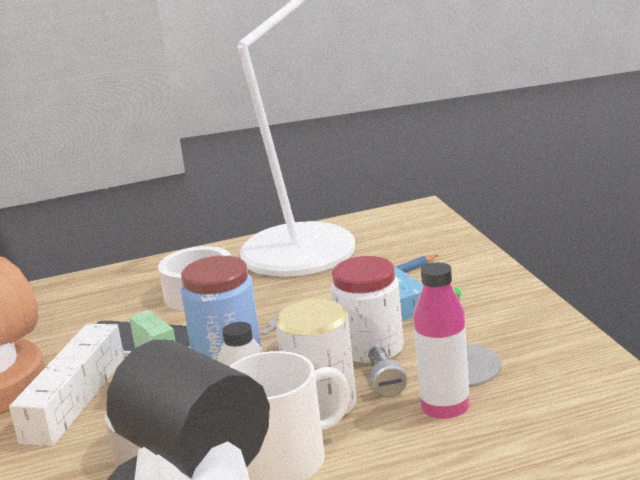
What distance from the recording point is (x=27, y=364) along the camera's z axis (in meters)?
1.21

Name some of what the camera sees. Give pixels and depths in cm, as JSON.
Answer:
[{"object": "can", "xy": [320, 345], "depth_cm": 105.7}, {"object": "mug", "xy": [291, 414], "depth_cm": 97.9}]

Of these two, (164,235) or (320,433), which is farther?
(164,235)

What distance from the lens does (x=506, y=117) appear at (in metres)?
4.33

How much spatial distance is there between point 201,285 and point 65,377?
17.5cm

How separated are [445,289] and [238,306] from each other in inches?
9.97

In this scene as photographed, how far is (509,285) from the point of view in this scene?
1341 mm

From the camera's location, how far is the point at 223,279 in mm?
1161

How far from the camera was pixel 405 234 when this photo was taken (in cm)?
152.2

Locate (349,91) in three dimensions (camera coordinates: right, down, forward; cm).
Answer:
(12.7, -63.8, 457.5)

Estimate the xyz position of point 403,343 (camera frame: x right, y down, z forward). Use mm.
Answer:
(96, 119, 1219)

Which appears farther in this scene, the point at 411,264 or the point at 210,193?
the point at 210,193

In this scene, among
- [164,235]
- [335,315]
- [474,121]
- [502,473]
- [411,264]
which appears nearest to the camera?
[502,473]

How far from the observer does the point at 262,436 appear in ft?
2.26

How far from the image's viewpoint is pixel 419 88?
4.62 meters

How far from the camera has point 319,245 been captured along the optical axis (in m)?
1.47

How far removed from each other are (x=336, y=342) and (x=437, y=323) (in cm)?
10.4

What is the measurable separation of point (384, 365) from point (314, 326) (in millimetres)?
104
